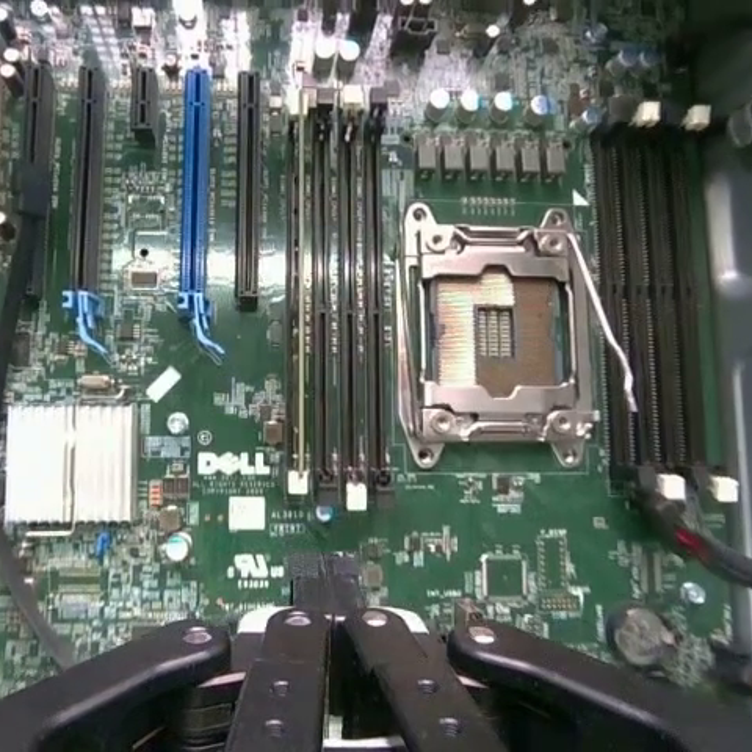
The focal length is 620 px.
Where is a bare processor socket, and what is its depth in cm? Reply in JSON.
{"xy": [491, 339], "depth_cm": 24.0}
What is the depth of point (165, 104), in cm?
24.5
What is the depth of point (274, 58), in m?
0.25
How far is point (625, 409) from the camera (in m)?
0.24
